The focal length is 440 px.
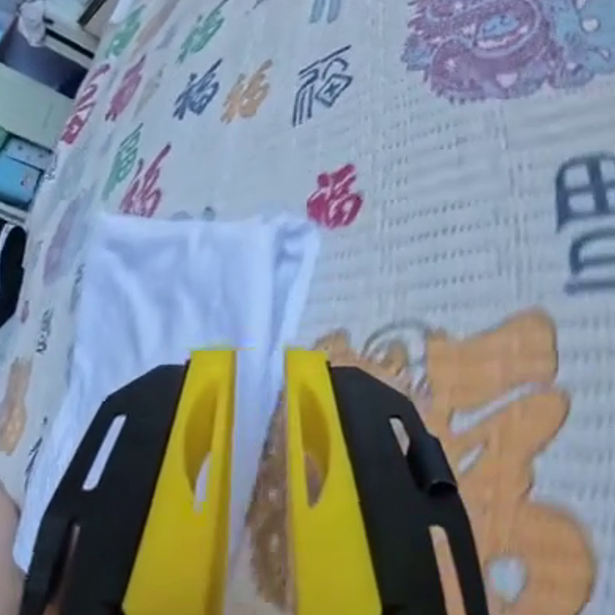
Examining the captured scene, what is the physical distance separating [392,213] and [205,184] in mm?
233

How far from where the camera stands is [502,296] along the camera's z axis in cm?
21.9

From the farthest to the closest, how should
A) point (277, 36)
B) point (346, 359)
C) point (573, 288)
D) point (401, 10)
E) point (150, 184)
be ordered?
point (150, 184) → point (277, 36) → point (401, 10) → point (346, 359) → point (573, 288)

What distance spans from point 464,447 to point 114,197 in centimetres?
60.7

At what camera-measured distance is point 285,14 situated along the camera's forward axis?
455 mm

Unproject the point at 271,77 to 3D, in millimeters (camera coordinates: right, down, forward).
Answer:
(-33, -236, 426)

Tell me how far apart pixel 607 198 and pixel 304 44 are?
33.0 centimetres

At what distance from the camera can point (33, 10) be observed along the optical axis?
5.936 ft

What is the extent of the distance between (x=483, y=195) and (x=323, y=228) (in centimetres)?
11.5

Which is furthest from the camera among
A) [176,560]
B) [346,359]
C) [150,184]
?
[150,184]

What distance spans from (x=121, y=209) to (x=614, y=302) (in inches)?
22.66

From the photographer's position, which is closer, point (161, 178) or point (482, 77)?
point (482, 77)

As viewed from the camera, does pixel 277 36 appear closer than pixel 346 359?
No

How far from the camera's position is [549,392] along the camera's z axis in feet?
0.622

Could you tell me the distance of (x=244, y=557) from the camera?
263 millimetres

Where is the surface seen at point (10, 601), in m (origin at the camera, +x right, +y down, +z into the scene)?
(-0.457, 0.447, 0.487)

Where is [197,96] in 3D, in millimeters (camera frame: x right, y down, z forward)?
(-133, -270, 524)

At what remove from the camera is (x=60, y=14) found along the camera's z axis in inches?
74.10

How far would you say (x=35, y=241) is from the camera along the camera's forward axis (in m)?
0.909

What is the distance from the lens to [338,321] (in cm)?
28.1

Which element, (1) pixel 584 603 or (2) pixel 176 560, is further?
(1) pixel 584 603

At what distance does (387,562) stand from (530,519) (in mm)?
152

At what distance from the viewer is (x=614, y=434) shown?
0.165 meters
